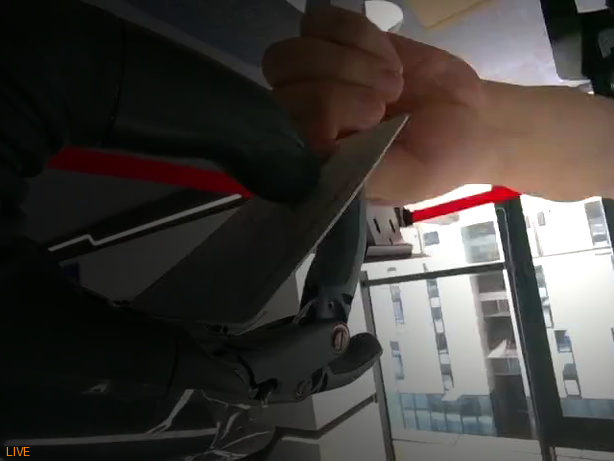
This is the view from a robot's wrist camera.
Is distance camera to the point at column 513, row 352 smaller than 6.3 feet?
no
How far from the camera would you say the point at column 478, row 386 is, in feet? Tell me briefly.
The depth is 10.4 feet.
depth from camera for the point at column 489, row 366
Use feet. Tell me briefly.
About 10.3 feet.
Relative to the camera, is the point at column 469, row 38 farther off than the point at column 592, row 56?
yes
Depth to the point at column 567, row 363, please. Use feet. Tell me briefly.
Approximately 9.1 feet.
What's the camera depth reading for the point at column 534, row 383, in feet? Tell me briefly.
9.3 feet or so.
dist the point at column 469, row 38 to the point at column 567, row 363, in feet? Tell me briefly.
About 7.3 feet apart.
